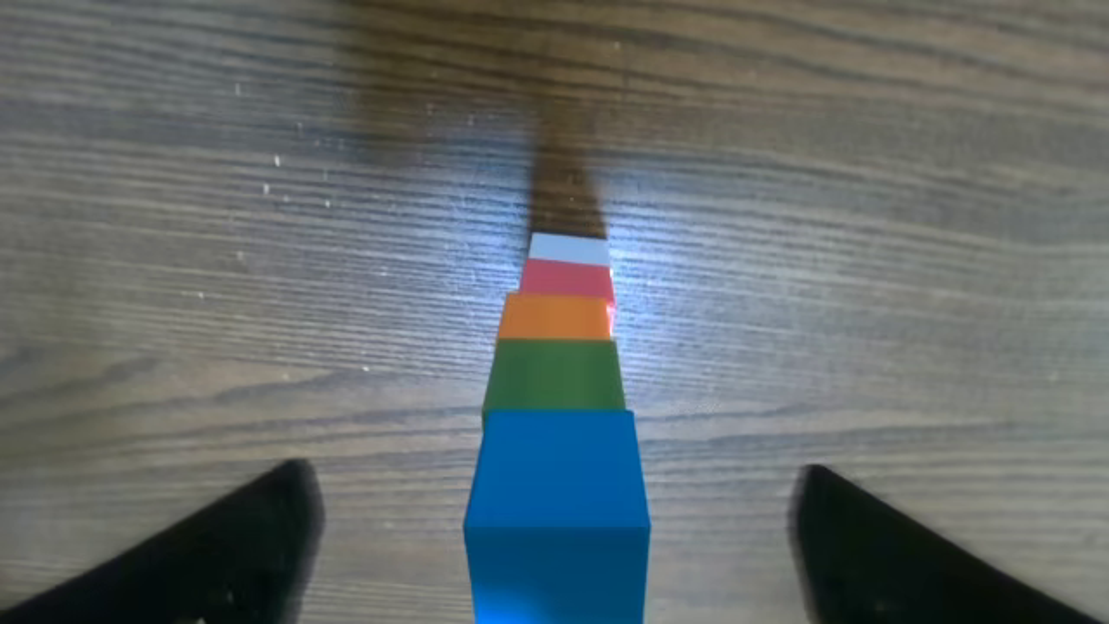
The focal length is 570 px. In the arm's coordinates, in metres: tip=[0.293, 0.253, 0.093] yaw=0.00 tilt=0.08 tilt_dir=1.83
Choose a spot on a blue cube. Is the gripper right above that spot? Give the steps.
Blue cube: pixel (548, 442)
Where the gripper would land: (555, 461)
Error right in the image ~ -0.001 m
Error up in the image ~ 0.003 m
Image right, in the arm's axes = (cos(yaw), sin(yaw)) = (cos(0.00), sin(0.00)) = (1.000, 0.000)
Image up, in the arm's axes = (-sin(yaw), cos(yaw)) = (0.000, 1.000)
Move = error right * image right + error up * image up = -0.001 * (1.000, 0.000) + 0.003 * (0.000, 1.000) = (-0.001, 0.003) m
New position = tip + move = (0.293, 0.253) + (-0.001, 0.003) = (0.292, 0.256) m
Distance to move = sqrt((-0.001)**2 + 0.003**2) = 0.003 m
Lined up (within 0.02 m)? 0.003 < 0.02, so yes
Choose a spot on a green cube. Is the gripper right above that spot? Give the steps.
Green cube: pixel (551, 373)
Where the gripper would land: (555, 461)
Error right in the image ~ -0.001 m
Error up in the image ~ 0.007 m
Image right, in the arm's axes = (cos(yaw), sin(yaw)) = (cos(0.00), sin(0.00)) = (1.000, 0.000)
Image up, in the arm's axes = (-sin(yaw), cos(yaw)) = (0.000, 1.000)
Move = error right * image right + error up * image up = -0.001 * (1.000, 0.000) + 0.007 * (0.000, 1.000) = (-0.001, 0.007) m
New position = tip + move = (0.293, 0.253) + (-0.001, 0.007) = (0.292, 0.260) m
Distance to move = sqrt((-0.001)**2 + 0.007**2) = 0.007 m
Lined up (within 0.02 m)? 0.007 < 0.02, so yes
